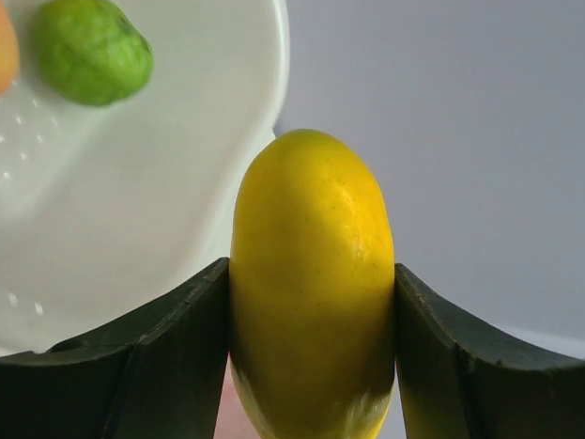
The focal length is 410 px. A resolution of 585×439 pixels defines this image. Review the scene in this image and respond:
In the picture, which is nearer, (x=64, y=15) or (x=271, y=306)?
(x=271, y=306)

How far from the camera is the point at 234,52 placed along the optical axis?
1.071 feet

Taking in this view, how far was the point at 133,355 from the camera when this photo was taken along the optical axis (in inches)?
2.83

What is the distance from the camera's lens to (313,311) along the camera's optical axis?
10.5 centimetres

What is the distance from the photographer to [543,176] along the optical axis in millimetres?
524

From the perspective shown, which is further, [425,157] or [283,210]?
[425,157]

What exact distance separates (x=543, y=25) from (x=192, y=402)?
44.2 cm

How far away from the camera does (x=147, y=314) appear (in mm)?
96

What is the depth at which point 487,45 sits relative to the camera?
405 millimetres

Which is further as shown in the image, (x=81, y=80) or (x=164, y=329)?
(x=81, y=80)

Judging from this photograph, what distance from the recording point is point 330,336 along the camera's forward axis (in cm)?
10.5

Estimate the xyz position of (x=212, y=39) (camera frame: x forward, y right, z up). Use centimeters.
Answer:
(32.8, -6.2, 14.2)

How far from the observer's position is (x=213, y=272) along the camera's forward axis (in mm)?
130

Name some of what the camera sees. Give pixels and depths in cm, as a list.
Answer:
- lime-green fruit [91,49]: 27.4 cm
- yellow fruit [312,285]: 10.5 cm

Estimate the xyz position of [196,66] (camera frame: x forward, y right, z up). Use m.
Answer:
(0.336, -0.076, 0.124)

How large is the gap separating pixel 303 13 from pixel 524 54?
23.9 cm

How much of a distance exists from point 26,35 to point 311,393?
31.0cm

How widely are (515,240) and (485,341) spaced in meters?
0.679
